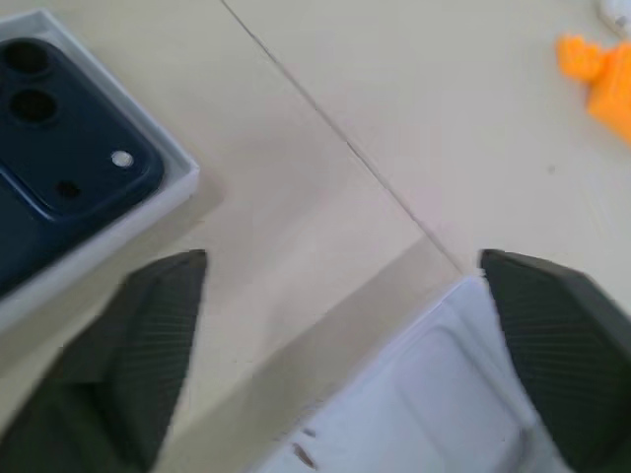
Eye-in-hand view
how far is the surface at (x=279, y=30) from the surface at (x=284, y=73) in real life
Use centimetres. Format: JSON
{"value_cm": 3.0}
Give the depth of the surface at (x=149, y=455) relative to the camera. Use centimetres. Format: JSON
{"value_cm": 6.7}
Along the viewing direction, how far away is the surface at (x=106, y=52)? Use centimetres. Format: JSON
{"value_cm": 17.6}
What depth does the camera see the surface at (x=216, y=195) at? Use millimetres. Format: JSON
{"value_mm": 170}
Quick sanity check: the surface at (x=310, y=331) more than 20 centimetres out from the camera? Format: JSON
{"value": false}
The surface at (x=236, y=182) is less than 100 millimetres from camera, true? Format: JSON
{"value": false}
